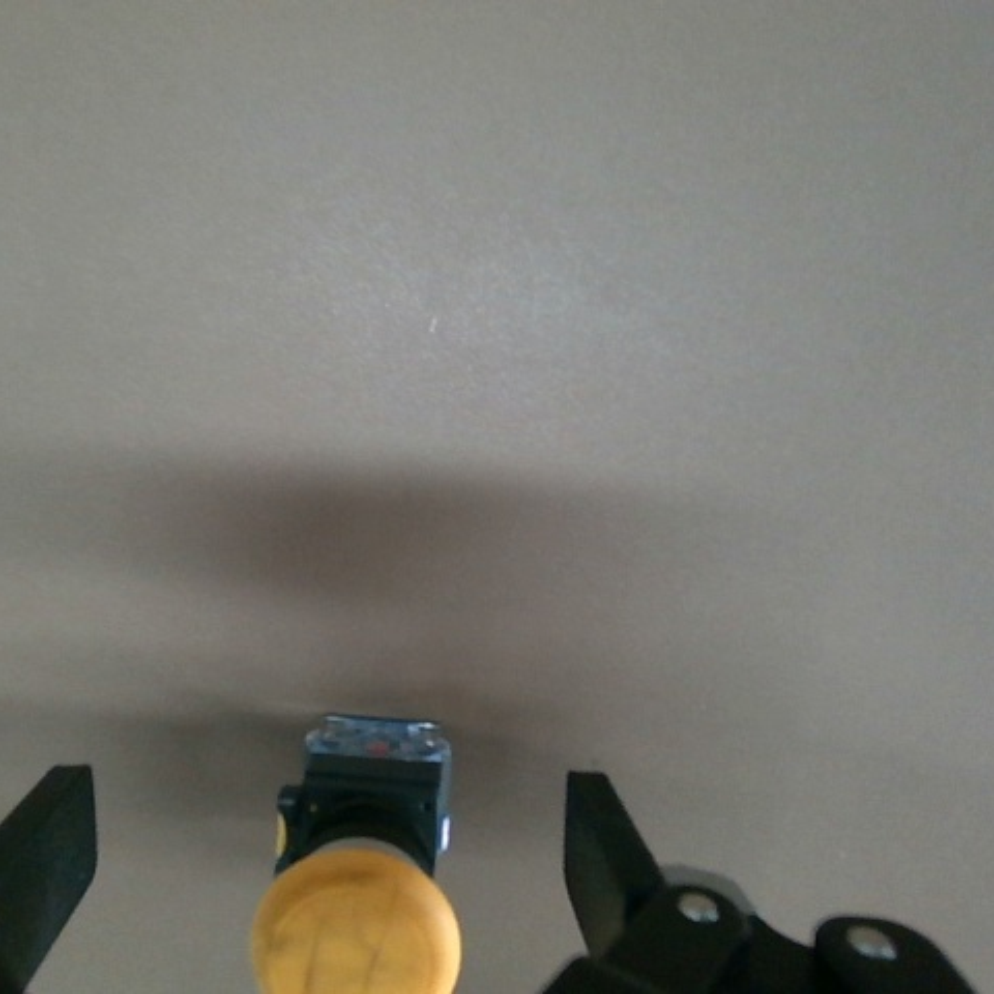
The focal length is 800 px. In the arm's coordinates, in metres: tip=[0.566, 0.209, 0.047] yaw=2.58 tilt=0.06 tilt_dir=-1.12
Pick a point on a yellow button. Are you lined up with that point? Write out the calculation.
Yellow button: at (355, 932)
Going straight down, the gripper lands at: (358, 701)
Error right in the picture ≈ 0.006 m
Error up in the picture ≈ -0.017 m
Picture right, in the arm's axes = (cos(yaw), sin(yaw)) = (cos(2.58), sin(2.58)) = (-0.846, 0.533)
Picture up, in the arm's axes = (-sin(yaw), cos(yaw)) = (-0.533, -0.846)
Move = error right × picture right + error up × picture up = 0.006 × (-0.846, 0.533) + (-0.017) × (-0.533, -0.846) = (0.004, 0.018) m
Target = tip + move = (0.566, 0.209) + (0.004, 0.018) = (0.570, 0.227) m
Distance to move = √(0.004² + 0.018²) = 0.018 m
Lined up (within 0.02 m)? 0.018 < 0.02, so yes
